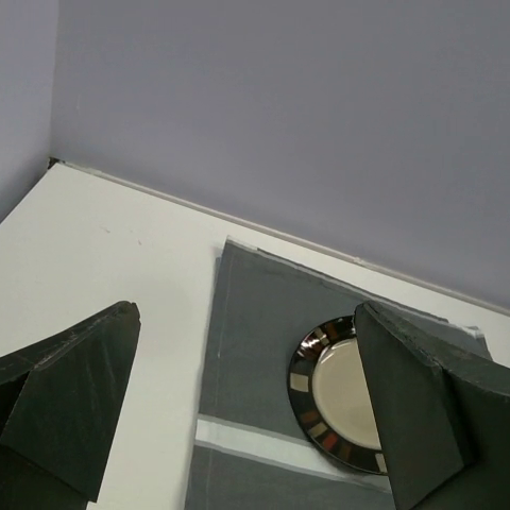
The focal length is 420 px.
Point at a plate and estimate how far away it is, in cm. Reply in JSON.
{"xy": [327, 385], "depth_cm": 55.9}
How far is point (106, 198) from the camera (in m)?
0.688
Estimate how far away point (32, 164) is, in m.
0.671
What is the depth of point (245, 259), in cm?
68.7
